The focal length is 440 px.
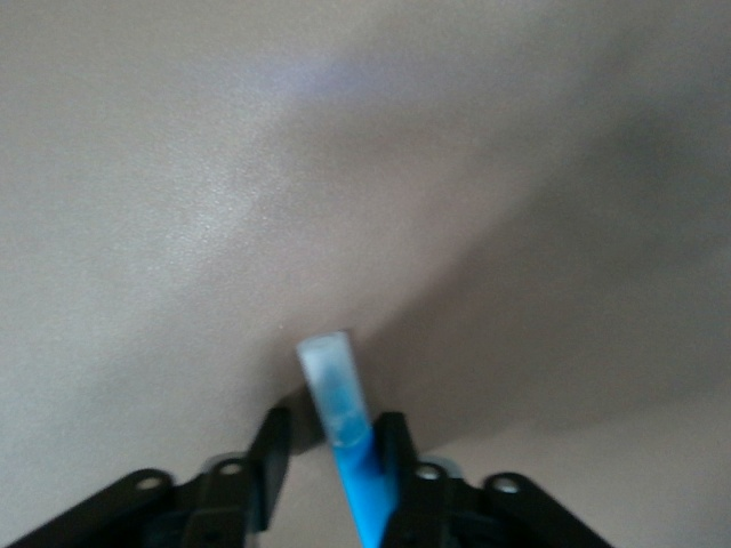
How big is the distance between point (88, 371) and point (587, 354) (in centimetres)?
17.3

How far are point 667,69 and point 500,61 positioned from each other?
4.7cm

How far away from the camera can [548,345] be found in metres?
0.145

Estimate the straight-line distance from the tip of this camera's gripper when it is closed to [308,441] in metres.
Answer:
0.012

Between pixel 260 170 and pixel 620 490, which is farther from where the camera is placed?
pixel 620 490

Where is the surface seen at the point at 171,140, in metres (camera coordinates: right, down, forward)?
(-0.060, -0.041, 0.135)

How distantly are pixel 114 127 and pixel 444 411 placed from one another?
0.462ft

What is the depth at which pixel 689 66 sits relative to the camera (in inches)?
4.83

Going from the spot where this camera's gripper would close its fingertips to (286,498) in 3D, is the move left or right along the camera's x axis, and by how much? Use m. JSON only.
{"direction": "left", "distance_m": 0.020}

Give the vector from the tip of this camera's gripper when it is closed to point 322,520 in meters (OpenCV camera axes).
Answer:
(-0.007, 0.033, 0.003)

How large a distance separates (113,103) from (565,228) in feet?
0.470

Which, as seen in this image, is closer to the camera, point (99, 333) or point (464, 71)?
point (464, 71)

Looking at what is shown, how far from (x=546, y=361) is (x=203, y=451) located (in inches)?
4.97

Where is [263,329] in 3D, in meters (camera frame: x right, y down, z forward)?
(-0.035, 0.018, 0.149)

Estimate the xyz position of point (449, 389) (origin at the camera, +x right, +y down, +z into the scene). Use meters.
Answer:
(0.028, 0.039, 0.151)

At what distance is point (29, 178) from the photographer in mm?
139

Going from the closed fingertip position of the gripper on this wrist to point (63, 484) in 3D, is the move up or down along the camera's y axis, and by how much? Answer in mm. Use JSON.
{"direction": "down", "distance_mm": 21}

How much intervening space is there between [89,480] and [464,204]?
17.2 cm

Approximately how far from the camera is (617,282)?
0.139 metres

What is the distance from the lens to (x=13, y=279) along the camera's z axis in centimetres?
14.8

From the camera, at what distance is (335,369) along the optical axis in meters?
0.143

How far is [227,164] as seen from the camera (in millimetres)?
136

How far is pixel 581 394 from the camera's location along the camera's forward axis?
14.9 centimetres

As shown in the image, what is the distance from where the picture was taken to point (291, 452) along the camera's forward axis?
0.160 metres
